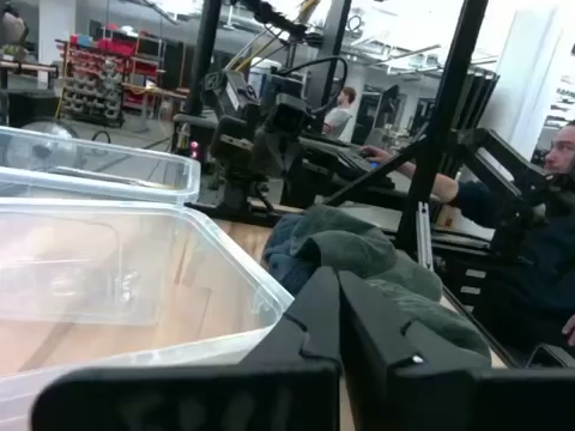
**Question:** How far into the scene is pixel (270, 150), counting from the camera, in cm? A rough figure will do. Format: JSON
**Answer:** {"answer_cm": 55}

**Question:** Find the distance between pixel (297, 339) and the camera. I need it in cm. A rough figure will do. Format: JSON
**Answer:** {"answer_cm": 7}

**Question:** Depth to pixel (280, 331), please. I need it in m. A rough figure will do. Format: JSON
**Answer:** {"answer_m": 0.07}

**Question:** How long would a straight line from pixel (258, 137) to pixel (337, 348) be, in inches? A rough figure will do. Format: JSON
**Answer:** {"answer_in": 20}

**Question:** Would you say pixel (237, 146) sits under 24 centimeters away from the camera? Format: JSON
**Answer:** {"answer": false}

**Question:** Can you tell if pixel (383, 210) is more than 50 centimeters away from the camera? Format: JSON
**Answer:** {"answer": true}

